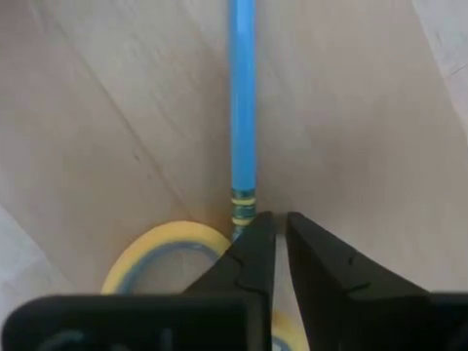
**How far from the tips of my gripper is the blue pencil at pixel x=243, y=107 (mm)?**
43 mm.

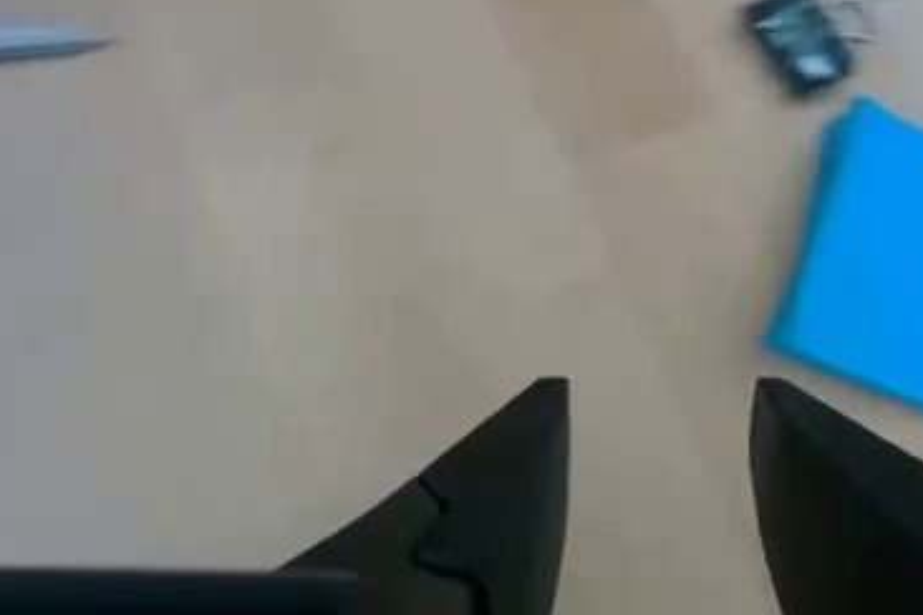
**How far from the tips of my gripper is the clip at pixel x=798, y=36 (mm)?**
171 mm.

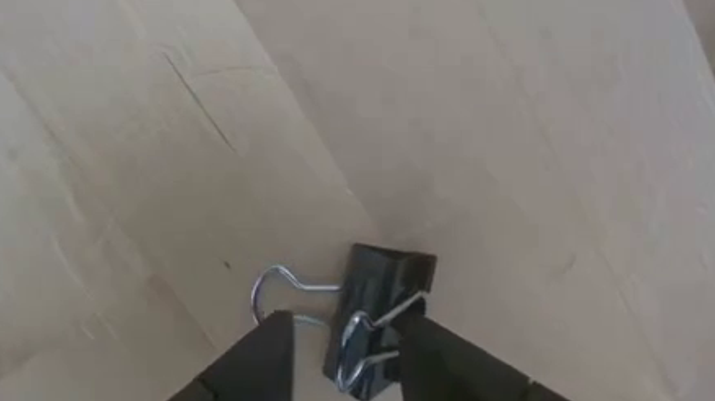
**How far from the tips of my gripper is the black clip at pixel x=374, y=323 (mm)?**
12 mm.

